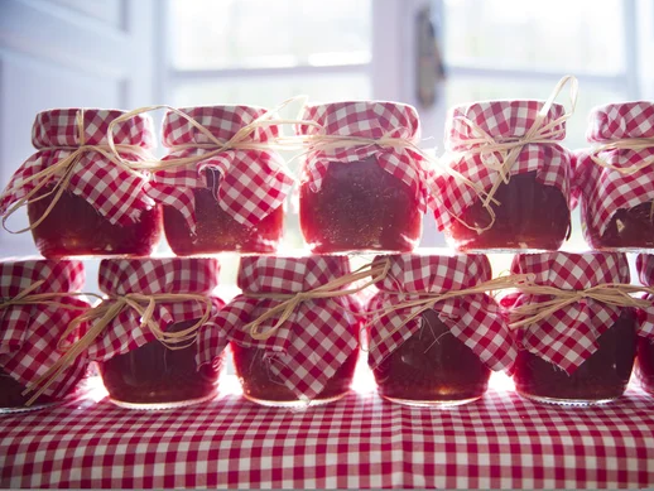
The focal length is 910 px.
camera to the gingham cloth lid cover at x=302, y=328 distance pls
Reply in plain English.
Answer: Looking through the camera, the gingham cloth lid cover at x=302, y=328 is about 0.487 m away.
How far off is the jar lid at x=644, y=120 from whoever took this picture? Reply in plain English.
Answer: The camera's distance to the jar lid at x=644, y=120 comes out to 0.490 m.
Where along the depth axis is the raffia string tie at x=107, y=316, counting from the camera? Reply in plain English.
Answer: Along the camera's viewing axis, the raffia string tie at x=107, y=316 is 0.491 m out.
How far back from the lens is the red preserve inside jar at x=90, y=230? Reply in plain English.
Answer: The depth of the red preserve inside jar at x=90, y=230 is 0.498 m.
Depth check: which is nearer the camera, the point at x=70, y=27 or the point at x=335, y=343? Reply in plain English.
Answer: In the depth comparison of the point at x=70, y=27 and the point at x=335, y=343, the closer one is the point at x=335, y=343.
